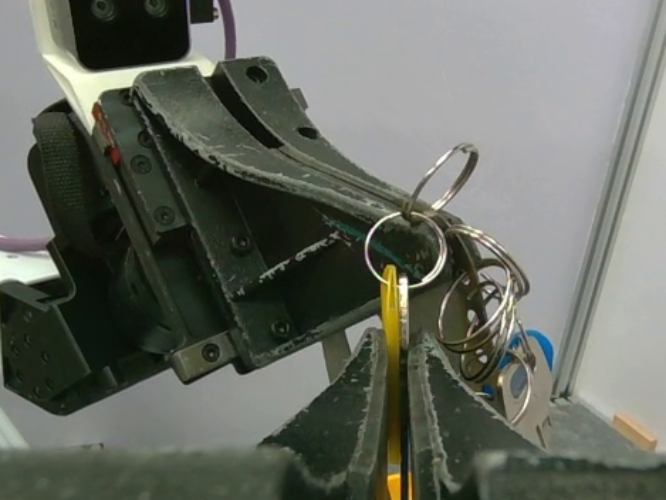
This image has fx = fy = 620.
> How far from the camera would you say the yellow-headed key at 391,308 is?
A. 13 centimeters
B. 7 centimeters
A
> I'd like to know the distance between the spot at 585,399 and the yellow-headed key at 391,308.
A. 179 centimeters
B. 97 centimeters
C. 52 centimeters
B
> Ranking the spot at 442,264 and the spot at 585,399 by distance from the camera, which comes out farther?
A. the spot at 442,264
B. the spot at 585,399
B
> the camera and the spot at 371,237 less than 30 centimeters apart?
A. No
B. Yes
B
